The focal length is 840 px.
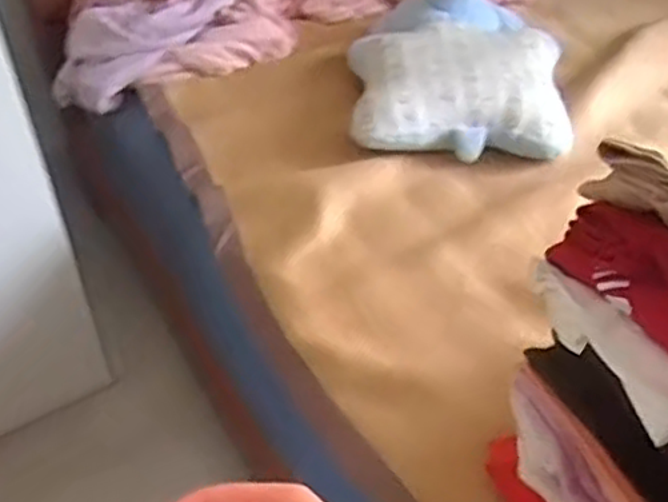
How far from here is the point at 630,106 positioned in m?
1.569

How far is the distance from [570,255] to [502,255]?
1.402ft

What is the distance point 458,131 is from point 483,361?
457 mm

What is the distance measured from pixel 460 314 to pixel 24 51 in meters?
1.287

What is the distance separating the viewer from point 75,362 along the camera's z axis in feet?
4.923

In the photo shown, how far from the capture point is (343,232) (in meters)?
1.264

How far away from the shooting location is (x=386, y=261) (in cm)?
120.3

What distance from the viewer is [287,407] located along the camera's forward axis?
1.144m

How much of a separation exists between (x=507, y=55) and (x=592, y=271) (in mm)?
764

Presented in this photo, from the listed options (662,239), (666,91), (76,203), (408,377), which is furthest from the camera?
(76,203)

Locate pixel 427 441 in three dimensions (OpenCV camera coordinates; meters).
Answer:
(0.115, 0.233, 1.005)

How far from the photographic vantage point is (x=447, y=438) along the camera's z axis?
999mm

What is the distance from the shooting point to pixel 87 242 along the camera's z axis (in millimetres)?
1936

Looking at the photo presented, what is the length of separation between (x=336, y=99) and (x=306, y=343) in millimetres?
599

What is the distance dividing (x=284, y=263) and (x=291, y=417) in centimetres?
22.4

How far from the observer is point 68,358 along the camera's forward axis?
149.4 cm

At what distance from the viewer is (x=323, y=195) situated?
1.319 metres

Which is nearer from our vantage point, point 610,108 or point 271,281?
point 271,281

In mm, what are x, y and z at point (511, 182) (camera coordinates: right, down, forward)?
(290, -111, 1358)

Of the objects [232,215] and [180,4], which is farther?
[180,4]

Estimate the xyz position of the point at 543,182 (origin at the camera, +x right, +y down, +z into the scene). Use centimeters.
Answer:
(34.2, -11.1, 135.3)

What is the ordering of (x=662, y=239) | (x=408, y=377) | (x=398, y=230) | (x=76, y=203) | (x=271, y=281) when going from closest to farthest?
1. (x=662, y=239)
2. (x=408, y=377)
3. (x=271, y=281)
4. (x=398, y=230)
5. (x=76, y=203)

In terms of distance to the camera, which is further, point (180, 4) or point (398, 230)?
point (180, 4)
